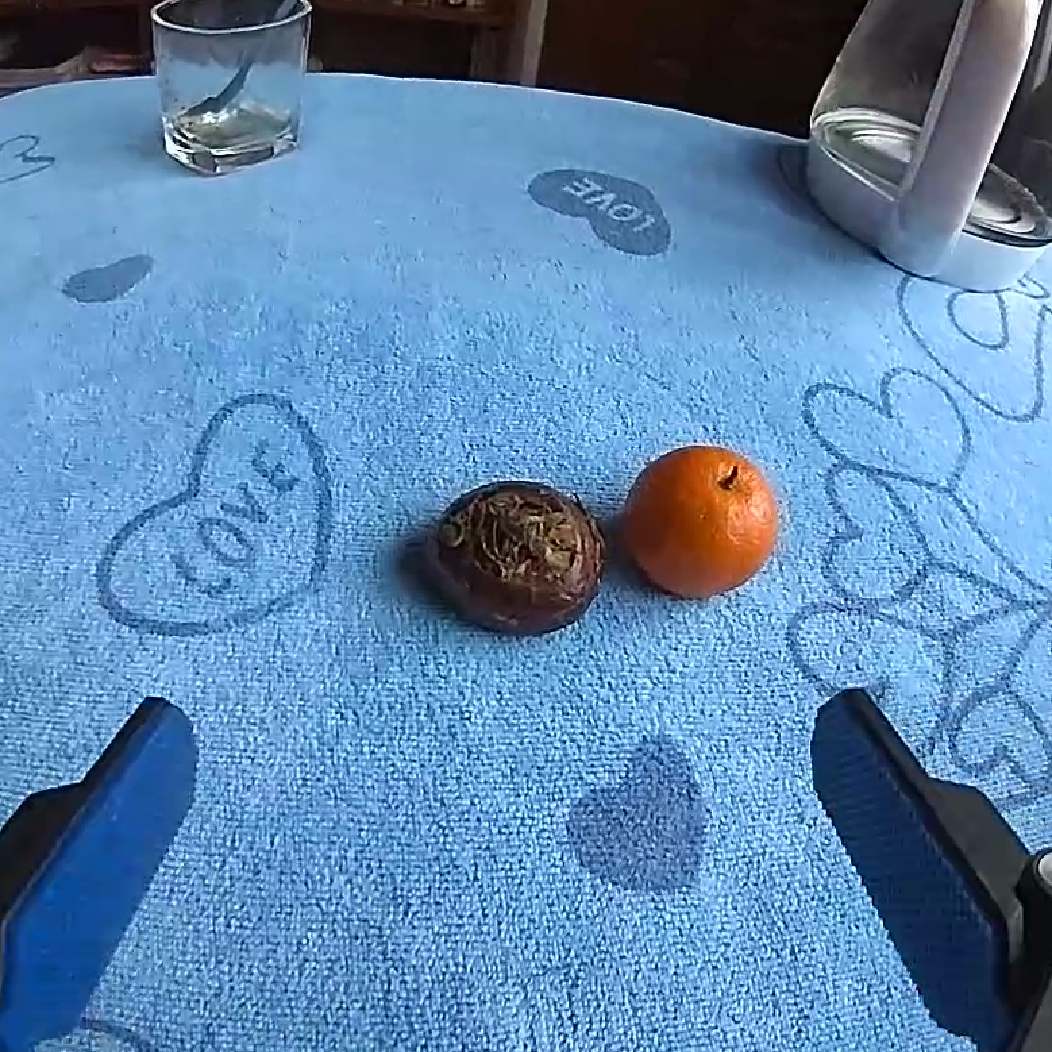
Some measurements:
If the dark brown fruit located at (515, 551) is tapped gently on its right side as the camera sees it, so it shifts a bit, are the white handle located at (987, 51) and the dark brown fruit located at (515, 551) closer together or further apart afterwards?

Further apart

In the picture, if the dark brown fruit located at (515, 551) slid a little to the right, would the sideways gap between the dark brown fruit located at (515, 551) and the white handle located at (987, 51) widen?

No

